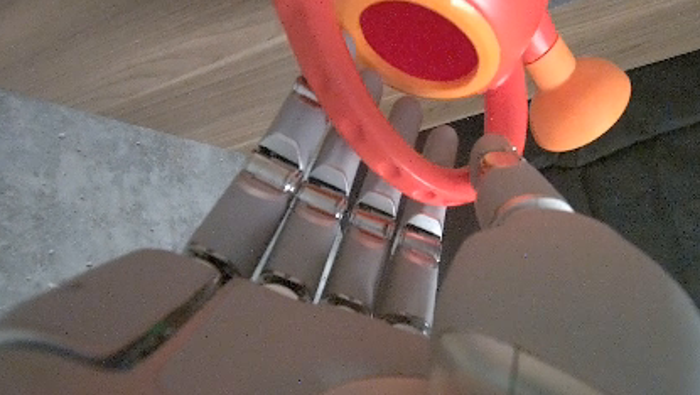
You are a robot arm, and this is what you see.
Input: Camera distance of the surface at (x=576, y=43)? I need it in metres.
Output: approx. 0.37 m
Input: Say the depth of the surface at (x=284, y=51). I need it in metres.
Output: approx. 0.30 m
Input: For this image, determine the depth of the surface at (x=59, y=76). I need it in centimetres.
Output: approx. 28 cm
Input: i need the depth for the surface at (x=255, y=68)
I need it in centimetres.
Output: approx. 32 cm
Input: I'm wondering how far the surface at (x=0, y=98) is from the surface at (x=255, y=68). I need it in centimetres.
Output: approx. 17 cm
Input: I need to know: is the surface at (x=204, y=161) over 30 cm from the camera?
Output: yes
